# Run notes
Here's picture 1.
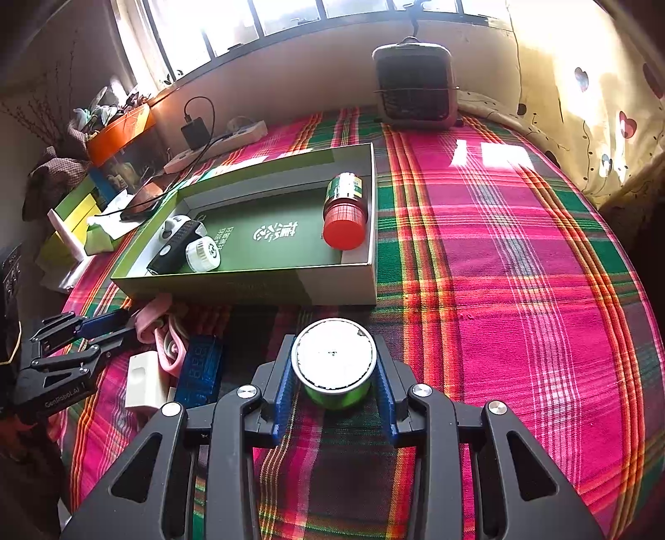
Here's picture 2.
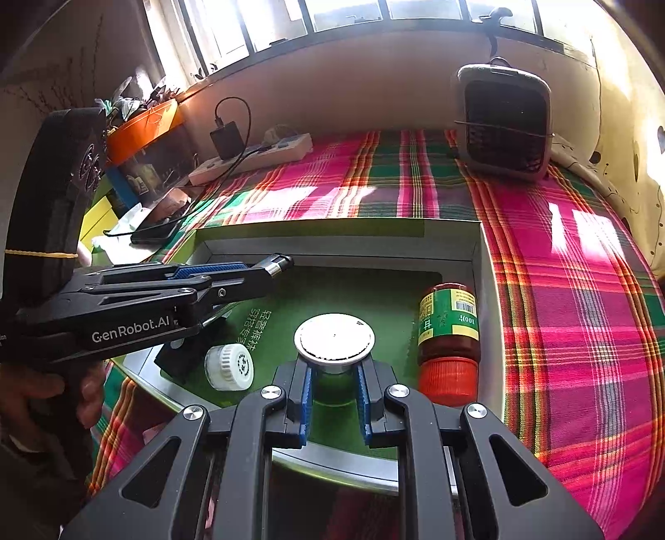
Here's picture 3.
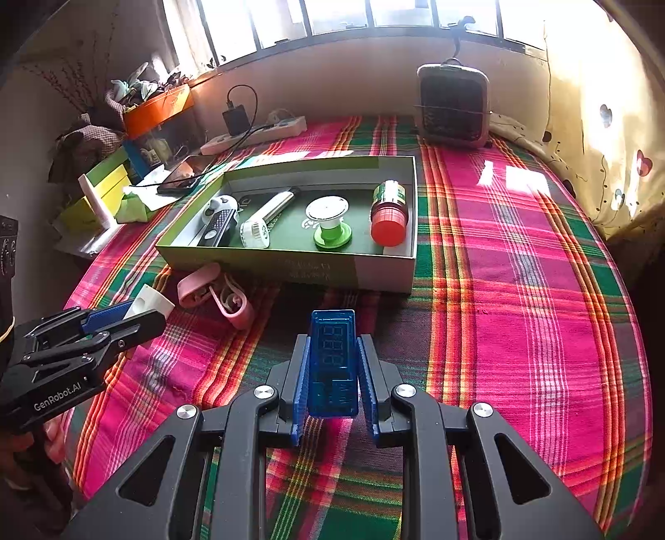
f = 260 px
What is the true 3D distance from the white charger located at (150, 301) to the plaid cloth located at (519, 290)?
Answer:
10.5 inches
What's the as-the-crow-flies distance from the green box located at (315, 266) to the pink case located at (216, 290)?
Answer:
3.3 inches
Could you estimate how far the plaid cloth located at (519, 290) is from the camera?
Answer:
6.1 inches
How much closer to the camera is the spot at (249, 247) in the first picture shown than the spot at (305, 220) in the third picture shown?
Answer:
1.6 inches
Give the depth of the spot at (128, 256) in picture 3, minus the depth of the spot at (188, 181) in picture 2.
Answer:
-8.2 inches
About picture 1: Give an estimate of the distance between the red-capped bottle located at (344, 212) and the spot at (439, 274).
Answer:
2.8 inches
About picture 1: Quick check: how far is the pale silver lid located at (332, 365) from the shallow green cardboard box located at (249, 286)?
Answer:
3.0 inches
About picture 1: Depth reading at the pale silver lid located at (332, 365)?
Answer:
3.8 inches
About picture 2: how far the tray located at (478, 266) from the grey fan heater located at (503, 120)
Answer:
7.4 inches
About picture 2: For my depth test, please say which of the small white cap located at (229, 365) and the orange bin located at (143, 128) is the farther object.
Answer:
the orange bin
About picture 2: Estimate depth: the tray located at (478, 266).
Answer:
5.6 inches
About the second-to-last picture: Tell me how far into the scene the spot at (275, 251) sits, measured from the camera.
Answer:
8.2 inches
